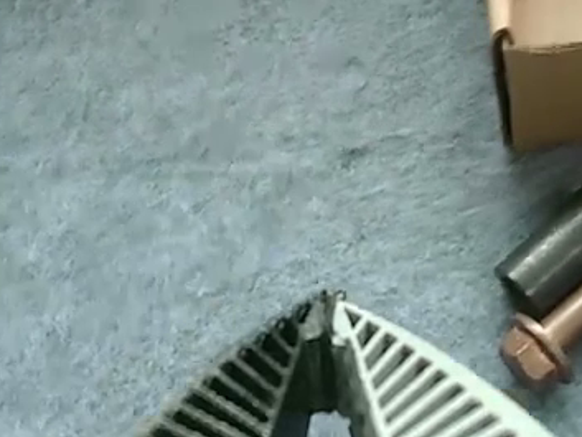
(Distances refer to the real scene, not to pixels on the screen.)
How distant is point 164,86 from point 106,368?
101mm

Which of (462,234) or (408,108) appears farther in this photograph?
(408,108)

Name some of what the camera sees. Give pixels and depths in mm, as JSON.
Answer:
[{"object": "spare sleeve", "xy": [567, 248], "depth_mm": 178}]

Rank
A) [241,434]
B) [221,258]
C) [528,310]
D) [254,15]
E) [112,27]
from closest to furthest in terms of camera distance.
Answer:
[241,434] → [528,310] → [221,258] → [254,15] → [112,27]

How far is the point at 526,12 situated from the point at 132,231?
0.144m

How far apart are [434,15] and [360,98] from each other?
3.8 cm

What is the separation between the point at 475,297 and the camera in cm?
19.7

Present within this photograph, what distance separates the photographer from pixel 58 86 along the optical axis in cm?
28.8

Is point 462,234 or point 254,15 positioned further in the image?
point 254,15

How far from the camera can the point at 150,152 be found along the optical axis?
25.9 centimetres

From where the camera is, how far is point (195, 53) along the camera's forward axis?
272 millimetres

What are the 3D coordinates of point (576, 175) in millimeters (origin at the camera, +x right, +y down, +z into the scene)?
(80, -12, 202)

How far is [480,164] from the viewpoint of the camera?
0.700 ft

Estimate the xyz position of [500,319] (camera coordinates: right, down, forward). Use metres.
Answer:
(0.055, 0.027, 0.192)

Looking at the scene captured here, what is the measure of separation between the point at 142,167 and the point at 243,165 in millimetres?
37

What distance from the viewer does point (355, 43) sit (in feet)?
0.817

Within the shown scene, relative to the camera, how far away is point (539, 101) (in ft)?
0.610

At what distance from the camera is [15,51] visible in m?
0.305
